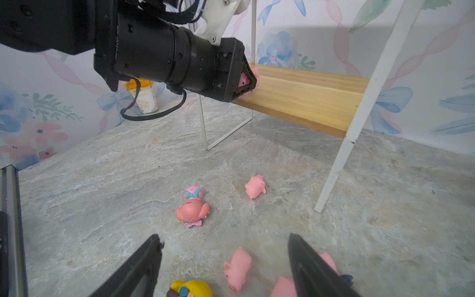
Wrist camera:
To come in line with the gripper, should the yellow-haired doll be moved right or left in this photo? right
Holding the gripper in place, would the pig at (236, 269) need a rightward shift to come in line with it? no
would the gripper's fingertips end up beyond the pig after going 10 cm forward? yes
